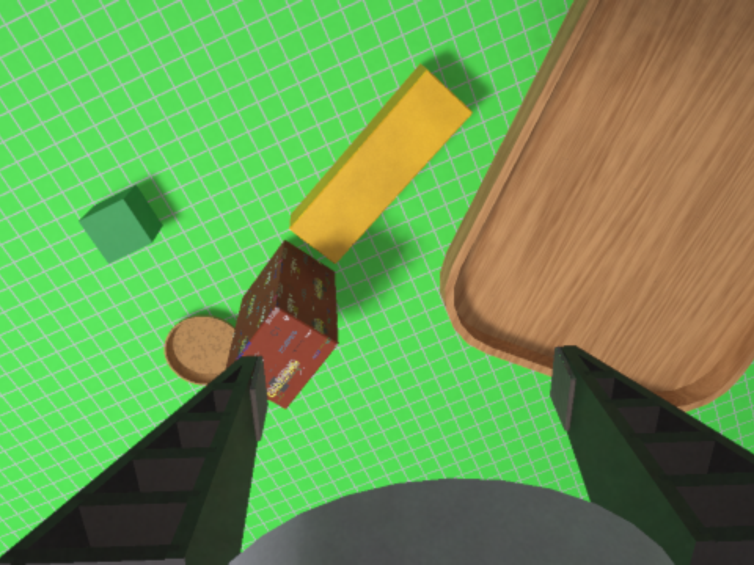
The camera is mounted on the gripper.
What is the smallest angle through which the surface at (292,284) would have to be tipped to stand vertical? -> 0°
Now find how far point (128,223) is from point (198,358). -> 12cm
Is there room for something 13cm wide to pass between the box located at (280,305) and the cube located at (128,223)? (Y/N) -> N
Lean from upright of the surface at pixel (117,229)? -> 90°
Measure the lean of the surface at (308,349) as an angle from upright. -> 90°
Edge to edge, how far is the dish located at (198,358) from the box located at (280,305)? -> 2cm
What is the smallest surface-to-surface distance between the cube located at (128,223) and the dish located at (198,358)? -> 6cm
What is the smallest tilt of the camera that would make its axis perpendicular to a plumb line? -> 65°
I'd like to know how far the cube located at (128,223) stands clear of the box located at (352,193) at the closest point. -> 8cm
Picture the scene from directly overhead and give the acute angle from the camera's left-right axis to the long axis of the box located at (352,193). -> 49°
